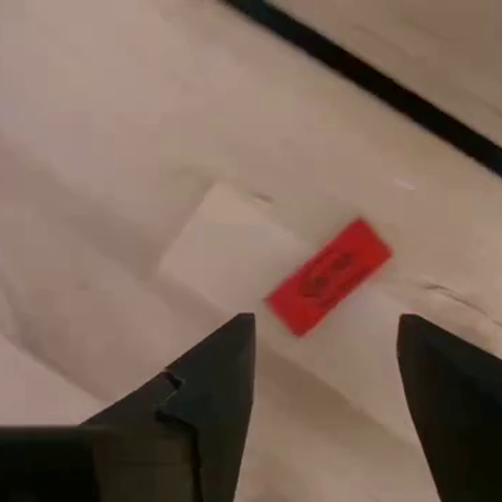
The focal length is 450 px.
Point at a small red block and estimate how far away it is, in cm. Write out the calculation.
Position in the image: (326, 276)
Opposite edges: (281, 320), (377, 233)
Span in pixels = √((377 − 281)² + (320 − 233)²) = 130 px
Real span ≈ 5.0 cm
Distance from the camera = focal length × real span / span in pixels = 450 × 5.0 / 130 = 17.3 cm
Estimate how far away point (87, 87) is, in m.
0.18
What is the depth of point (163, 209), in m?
0.17
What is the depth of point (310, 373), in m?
0.17
